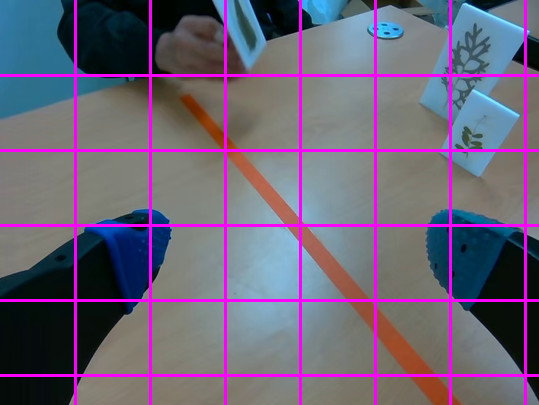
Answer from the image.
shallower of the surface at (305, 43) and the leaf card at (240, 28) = leaf card at (240, 28)
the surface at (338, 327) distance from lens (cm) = 31.2
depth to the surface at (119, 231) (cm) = 8.6
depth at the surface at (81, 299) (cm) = 7.5
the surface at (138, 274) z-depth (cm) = 9.5
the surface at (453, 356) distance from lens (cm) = 29.6
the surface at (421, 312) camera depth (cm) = 32.0
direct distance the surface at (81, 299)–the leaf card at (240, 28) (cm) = 38.4
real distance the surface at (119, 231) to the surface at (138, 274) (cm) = 1.6
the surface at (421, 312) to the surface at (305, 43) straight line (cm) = 51.6
